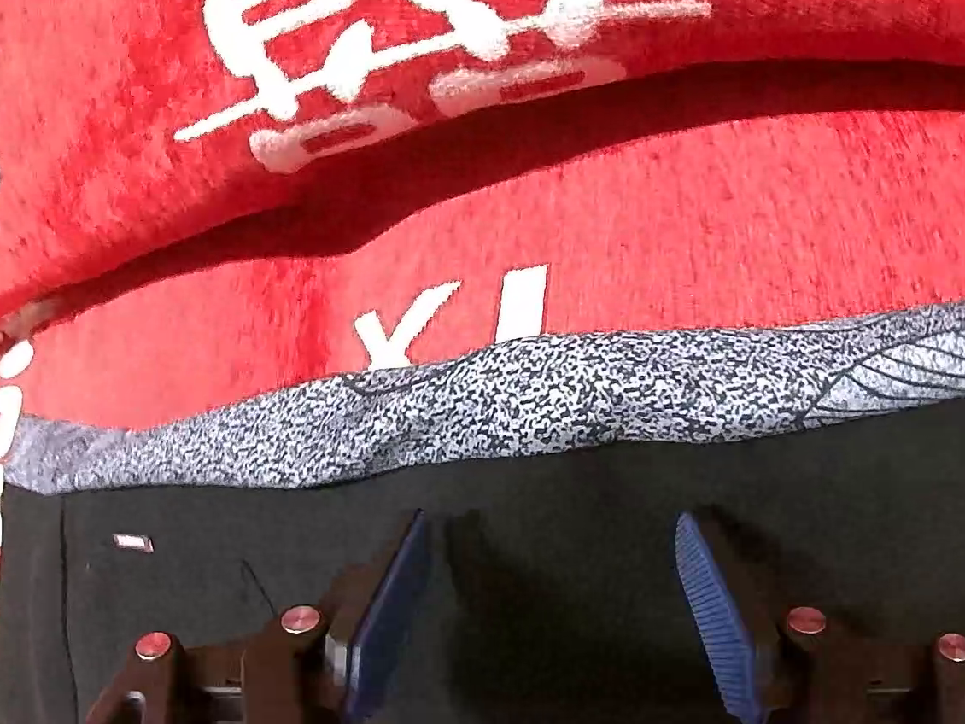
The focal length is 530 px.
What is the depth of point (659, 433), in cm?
12.3
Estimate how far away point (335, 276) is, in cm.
23.7
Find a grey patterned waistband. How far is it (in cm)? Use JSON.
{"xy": [551, 393], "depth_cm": 12.5}
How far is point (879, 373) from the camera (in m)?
0.106
